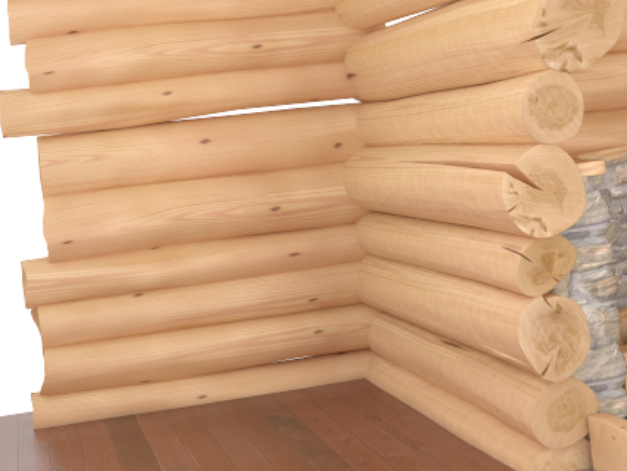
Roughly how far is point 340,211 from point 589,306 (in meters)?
3.01

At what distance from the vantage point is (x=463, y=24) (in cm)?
689

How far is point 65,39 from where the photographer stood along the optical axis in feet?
29.2

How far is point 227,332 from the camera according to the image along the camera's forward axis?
928cm

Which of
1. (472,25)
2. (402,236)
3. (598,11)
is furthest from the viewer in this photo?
(402,236)

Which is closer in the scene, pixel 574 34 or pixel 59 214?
pixel 574 34

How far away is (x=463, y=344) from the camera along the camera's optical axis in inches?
308

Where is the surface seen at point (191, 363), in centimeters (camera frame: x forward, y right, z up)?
(922, -85, -89)

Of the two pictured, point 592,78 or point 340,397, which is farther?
point 340,397

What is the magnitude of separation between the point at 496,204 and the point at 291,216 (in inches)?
118

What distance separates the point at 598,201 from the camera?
6.57 meters

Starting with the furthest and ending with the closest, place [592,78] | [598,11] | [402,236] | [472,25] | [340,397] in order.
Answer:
[340,397] > [402,236] > [592,78] > [472,25] > [598,11]

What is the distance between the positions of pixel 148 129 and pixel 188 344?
153cm

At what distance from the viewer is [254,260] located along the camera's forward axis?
364 inches

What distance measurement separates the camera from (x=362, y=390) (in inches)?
357

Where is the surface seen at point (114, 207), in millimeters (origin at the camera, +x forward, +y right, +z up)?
(8997, -1364, 195)

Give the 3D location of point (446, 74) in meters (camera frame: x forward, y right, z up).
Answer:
(7.39, 0.76, 0.91)

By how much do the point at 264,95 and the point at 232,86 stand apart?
9.6 inches

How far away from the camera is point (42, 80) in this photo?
884cm

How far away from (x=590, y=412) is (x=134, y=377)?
3.67 m

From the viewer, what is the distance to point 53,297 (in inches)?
355

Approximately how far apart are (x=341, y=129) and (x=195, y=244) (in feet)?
4.34
